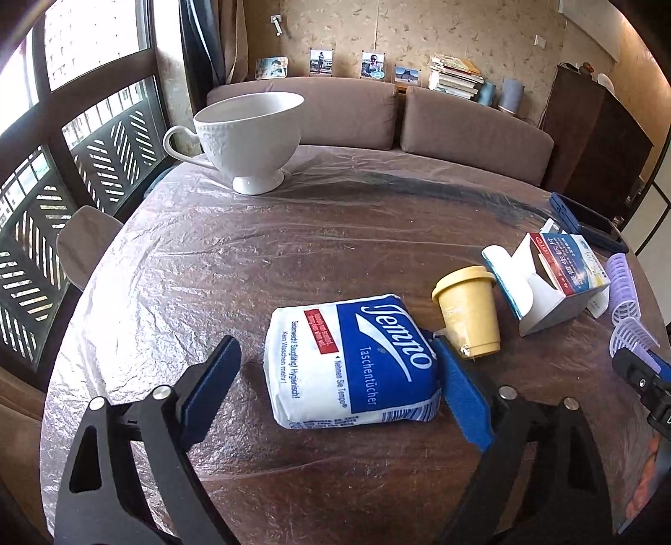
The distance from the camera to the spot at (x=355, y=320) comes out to 103 mm.
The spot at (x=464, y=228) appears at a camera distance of 180 mm.
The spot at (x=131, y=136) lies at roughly 829 mm from the camera.
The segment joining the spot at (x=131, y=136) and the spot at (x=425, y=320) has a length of 1427 mm.
